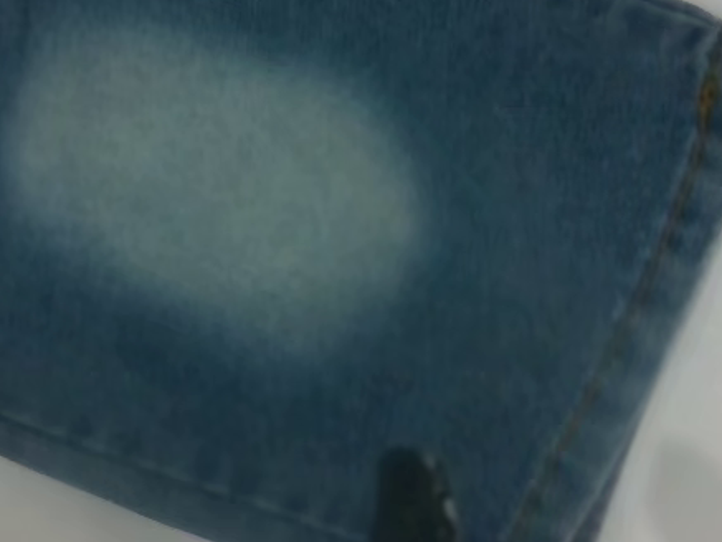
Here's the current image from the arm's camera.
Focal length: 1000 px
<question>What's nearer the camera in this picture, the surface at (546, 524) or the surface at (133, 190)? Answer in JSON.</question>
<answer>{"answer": "surface at (546, 524)"}</answer>
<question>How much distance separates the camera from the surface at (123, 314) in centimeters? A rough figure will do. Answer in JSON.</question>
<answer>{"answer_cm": 35}</answer>
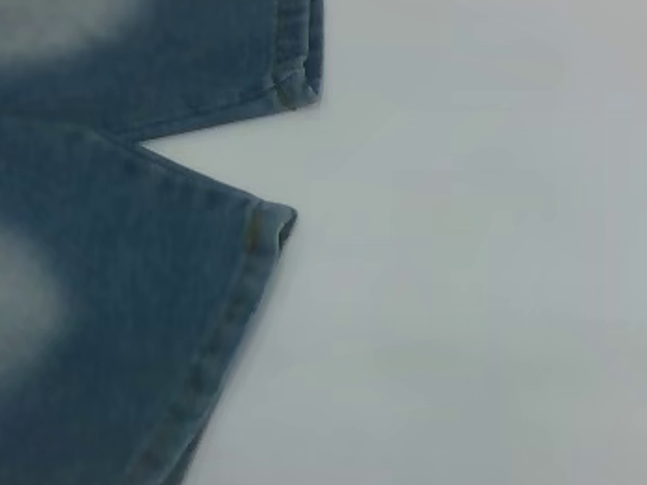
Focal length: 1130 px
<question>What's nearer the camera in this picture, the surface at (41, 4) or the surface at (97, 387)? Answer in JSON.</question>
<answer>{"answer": "surface at (97, 387)"}</answer>
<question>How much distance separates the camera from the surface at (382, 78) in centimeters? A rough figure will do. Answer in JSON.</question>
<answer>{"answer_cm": 55}</answer>
